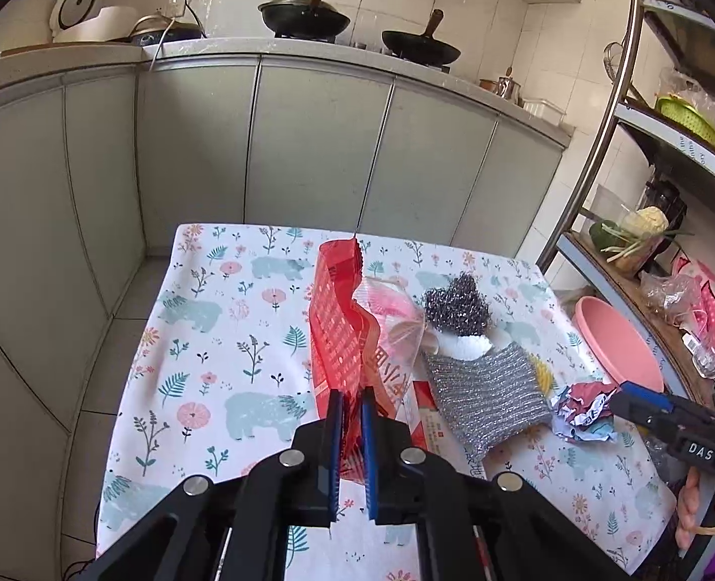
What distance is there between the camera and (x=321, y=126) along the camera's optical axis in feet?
2.76

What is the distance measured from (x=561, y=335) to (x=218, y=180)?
96.7 cm

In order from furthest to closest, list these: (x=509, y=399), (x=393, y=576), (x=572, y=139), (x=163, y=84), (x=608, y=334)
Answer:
1. (x=572, y=139)
2. (x=163, y=84)
3. (x=608, y=334)
4. (x=509, y=399)
5. (x=393, y=576)

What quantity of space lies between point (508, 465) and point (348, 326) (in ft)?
0.60

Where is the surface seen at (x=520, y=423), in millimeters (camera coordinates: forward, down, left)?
(187, 93, -119)

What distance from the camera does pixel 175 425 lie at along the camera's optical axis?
0.16 m

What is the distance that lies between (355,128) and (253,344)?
832 millimetres

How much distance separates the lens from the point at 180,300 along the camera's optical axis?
247 millimetres

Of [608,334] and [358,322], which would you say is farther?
[608,334]

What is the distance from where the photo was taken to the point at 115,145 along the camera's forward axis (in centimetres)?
58.3

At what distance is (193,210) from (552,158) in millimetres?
1364

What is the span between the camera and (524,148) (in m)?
0.97

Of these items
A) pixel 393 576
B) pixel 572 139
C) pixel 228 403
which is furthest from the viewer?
pixel 572 139

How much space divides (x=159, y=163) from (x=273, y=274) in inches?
31.62

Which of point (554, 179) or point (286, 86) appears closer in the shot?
point (286, 86)

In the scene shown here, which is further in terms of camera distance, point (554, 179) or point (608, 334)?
point (554, 179)

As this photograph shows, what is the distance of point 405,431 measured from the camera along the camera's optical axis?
0.09m

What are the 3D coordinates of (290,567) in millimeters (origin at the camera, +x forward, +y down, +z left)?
(114, 147, 36)

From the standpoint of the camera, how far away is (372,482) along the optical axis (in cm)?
7.0

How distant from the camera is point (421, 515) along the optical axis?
59 millimetres

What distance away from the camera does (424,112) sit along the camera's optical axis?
0.86 meters

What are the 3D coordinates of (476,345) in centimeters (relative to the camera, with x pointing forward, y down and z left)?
(27.1, 4.9, -11.0)

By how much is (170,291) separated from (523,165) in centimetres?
122.3
